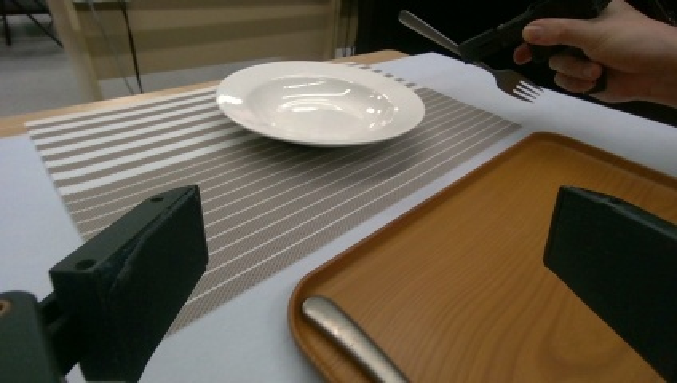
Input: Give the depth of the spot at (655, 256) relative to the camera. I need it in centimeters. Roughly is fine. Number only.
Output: 7
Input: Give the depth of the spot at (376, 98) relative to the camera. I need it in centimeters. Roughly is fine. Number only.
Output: 40
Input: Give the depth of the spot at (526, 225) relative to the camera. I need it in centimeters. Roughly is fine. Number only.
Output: 27
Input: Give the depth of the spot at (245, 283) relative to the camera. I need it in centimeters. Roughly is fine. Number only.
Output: 21
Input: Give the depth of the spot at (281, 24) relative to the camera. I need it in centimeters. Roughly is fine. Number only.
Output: 173
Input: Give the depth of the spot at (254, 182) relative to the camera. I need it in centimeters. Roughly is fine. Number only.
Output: 29
